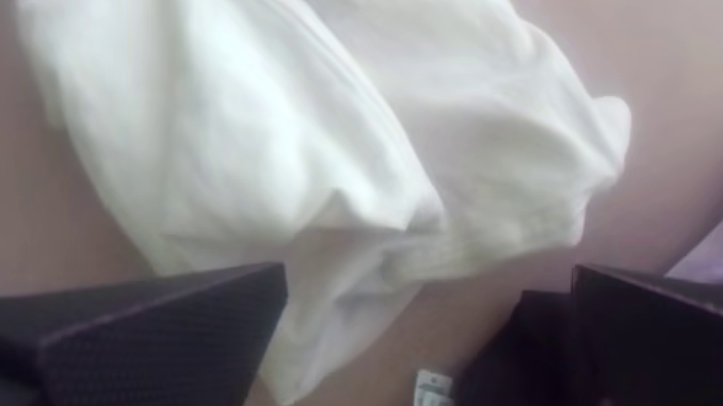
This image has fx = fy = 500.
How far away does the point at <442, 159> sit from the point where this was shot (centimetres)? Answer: It's 16 centimetres away.
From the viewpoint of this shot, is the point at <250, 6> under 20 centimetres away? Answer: Yes.
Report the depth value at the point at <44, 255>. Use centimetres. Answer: Close to 25 centimetres.
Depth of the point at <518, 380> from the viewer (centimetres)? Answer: 18 centimetres or so.
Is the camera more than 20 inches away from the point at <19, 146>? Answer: No.
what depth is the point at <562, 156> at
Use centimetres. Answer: 14 centimetres from the camera.
